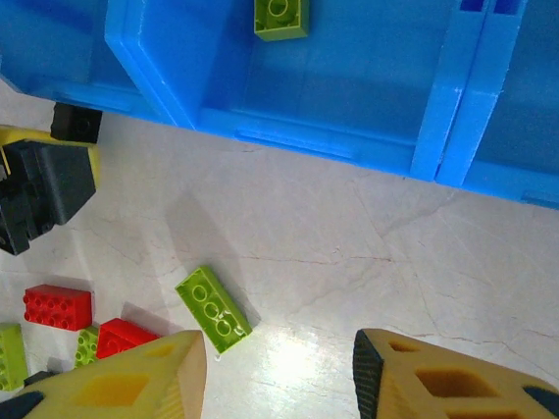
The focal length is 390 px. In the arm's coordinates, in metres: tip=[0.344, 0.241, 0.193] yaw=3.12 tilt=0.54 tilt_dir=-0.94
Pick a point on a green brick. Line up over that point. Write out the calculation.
Green brick: at (213, 308)
Spot straight below the gripper: (368, 246)
Offset right in the picture ~ -0.120 m
Offset up in the picture ~ -0.054 m
Picture right, in the arm's axes = (cos(yaw), sin(yaw)) = (cos(3.12), sin(3.12)) = (-1.000, 0.022)
Picture up, in the arm's axes = (-sin(yaw), cos(yaw)) = (-0.022, -1.000)
Move = offset right * picture right + offset up * picture up = -0.120 * (-1.000, 0.022) + (-0.054) * (-0.022, -1.000) = (0.121, 0.051) m
Target = tip + move = (0.344, 0.241) + (0.121, 0.051) = (0.465, 0.292) m
Length of the move = sqrt(0.121**2 + 0.051**2) = 0.131 m
Lined up before moving (within 0.02 m)? 0.131 >= 0.02, so no
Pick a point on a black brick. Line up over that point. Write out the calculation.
Black brick: at (76, 123)
Spot straight below the gripper: (368, 246)
Offset right in the picture ~ -0.228 m
Offset up in the picture ~ 0.095 m
Picture right, in the arm's axes = (cos(yaw), sin(yaw)) = (cos(3.12), sin(3.12)) = (-1.000, 0.022)
Picture up, in the arm's axes = (-sin(yaw), cos(yaw)) = (-0.022, -1.000)
Move = offset right * picture right + offset up * picture up = -0.228 * (-1.000, 0.022) + 0.095 * (-0.022, -1.000) = (0.226, -0.100) m
Target = tip + move = (0.344, 0.241) + (0.226, -0.100) = (0.570, 0.141) m
Length of the move = sqrt(0.226**2 + (-0.100)**2) = 0.247 m
Lined up before moving (within 0.02 m)? 0.247 >= 0.02, so no
